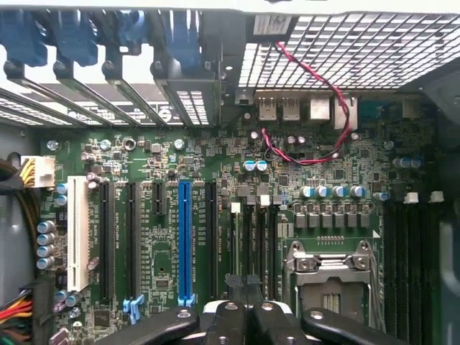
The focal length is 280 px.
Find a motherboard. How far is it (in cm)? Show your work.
Location: (168, 218)
Edges: (44, 225), (421, 218)
Size in the image = sqrt((421 - 44)^2 + (225 - 218)^2) = 377 px
Actual size ≈ 30.2 cm
Distance = focal length * actual size / size in the image = 280 * 30.2 / 377 = 22.4 cm
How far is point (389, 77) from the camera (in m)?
0.176
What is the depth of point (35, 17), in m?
0.105
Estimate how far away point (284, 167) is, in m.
0.231
